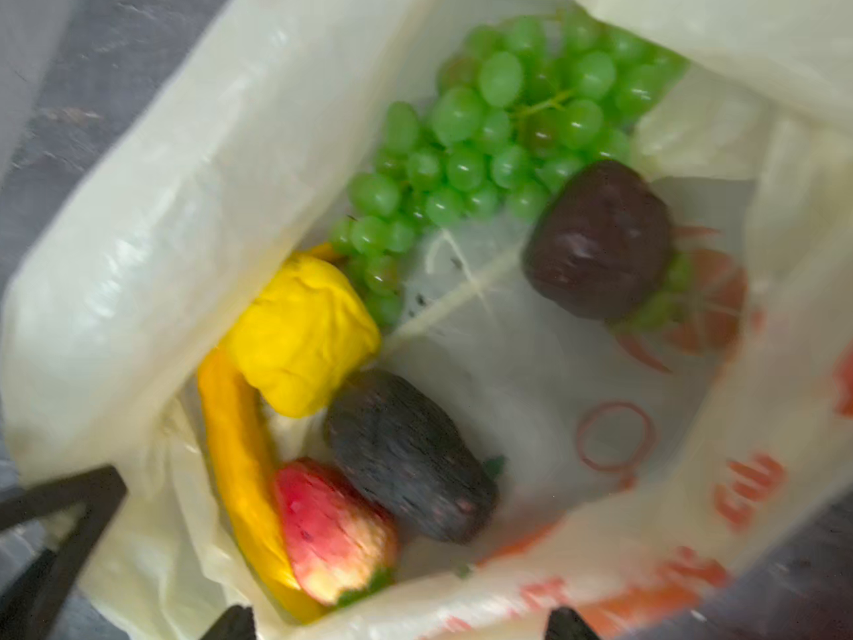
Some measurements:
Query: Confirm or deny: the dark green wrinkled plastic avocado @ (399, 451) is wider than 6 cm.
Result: Nope
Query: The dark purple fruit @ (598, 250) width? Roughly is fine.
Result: 5 cm
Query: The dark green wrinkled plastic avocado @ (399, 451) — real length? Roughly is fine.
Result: 8 cm
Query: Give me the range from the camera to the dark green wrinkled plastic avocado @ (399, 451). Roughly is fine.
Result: 19 cm
